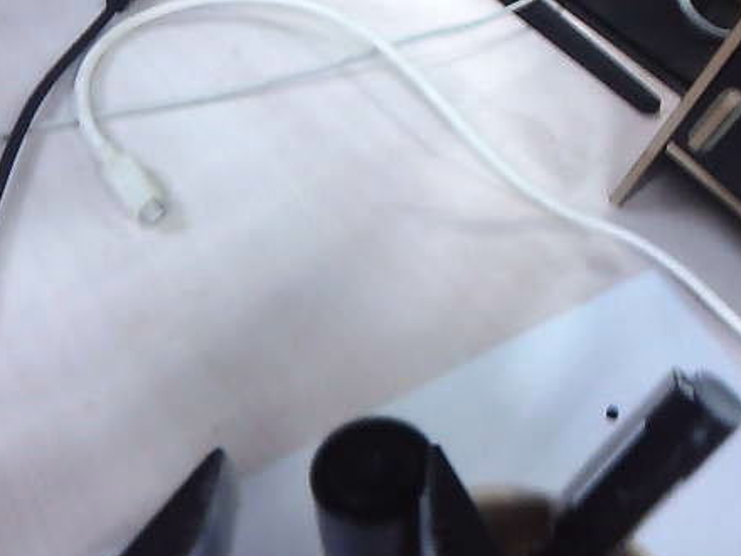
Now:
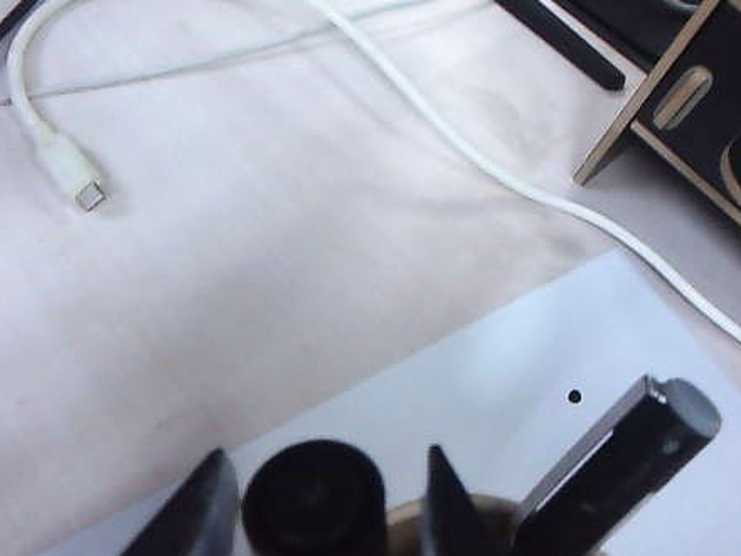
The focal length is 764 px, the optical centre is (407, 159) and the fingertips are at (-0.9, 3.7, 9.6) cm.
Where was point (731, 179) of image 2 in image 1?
out of view
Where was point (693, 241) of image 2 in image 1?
[728, 263]
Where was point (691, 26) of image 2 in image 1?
[723, 50]
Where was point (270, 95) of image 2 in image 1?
[318, 118]
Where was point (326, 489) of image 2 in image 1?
[382, 460]
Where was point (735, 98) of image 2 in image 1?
out of view
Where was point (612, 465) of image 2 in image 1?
[644, 454]
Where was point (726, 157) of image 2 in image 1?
out of view
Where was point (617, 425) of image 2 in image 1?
[649, 414]
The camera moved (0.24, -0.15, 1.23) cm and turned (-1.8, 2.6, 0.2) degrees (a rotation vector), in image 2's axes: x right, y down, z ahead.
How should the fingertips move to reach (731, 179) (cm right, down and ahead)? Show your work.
Match in image 1: out of view, so can't triangulate
Depth: about 24.6 cm
Right of the camera = (x - centre x) * depth / focal length = (731 - 407) * 24.6 / 764 = 10.4 cm
Down from the camera = (y - centre y) * depth / focal length = (179 - 159) * 24.6 / 764 = 0.6 cm
Offset = (right, down, depth) - fingertips = (10.4, 0.6, 24.6) - (-0.9, 3.7, 9.6) = (11.3, -3.1, 15.0) cm
Would closing now pinch that exact spot? no
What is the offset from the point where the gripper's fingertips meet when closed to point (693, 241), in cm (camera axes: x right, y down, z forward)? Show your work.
Match in image 1: (728, 263)
Lens distortion: small
Corrected for the turn = (728, 263) rotated by (1.8, -2.6, -0.2) degrees = (687, 236)
Disparity in x = 687 - 693 = -6 px, too small to triangulate
Depth: about 32.5 cm
Right of the camera = (x - centre x) * depth / focal length = (693 - 407) * 32.5 / 764 = 12.2 cm
Down from the camera = (y - centre y) * depth / focal length = (241 - 159) * 32.5 / 764 = 3.5 cm
Offset = (right, down, depth) - fingertips = (12.2, 3.5, 32.5) - (-0.9, 3.7, 9.6) = (13.1, -0.2, 22.9) cm
Would closing now pinch that exact spot? no
